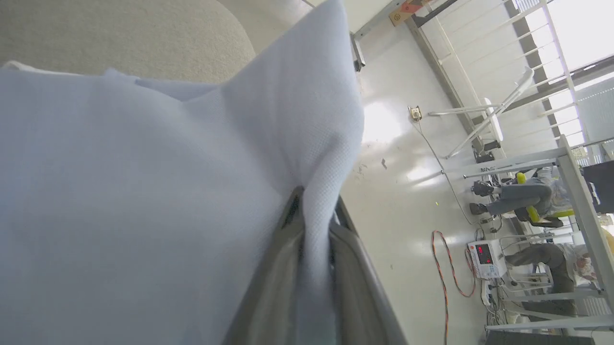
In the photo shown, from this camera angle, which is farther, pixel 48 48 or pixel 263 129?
pixel 48 48

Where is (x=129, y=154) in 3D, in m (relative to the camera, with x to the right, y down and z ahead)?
(-0.100, -0.009, 0.131)

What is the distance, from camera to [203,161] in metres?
0.13

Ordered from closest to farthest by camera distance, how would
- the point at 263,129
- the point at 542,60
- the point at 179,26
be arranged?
1. the point at 263,129
2. the point at 179,26
3. the point at 542,60

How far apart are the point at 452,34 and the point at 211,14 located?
3.35 metres

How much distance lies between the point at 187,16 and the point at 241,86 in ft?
0.70

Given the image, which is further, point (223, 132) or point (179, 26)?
point (179, 26)

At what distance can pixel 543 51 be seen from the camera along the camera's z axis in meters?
2.48

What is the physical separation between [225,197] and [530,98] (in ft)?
13.03

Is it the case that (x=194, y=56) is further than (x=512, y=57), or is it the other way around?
(x=512, y=57)

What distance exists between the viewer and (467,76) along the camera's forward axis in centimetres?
291.1

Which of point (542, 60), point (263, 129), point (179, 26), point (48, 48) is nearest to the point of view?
point (263, 129)

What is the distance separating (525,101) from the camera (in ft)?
9.32

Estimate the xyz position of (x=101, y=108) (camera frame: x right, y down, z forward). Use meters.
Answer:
(-0.125, -0.038, 0.140)

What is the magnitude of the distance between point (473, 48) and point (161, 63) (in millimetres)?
3537

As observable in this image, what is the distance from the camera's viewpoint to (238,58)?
1.024ft

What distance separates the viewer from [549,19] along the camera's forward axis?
2310mm

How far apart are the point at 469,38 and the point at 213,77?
3467 mm

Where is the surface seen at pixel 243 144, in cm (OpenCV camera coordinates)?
(-3.6, -1.5, 13.4)

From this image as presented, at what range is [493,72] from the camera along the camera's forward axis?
2.77 metres

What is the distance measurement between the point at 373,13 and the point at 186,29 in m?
1.28

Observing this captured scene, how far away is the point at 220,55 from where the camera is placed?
0.29 meters

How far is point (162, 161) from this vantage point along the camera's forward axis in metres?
0.13
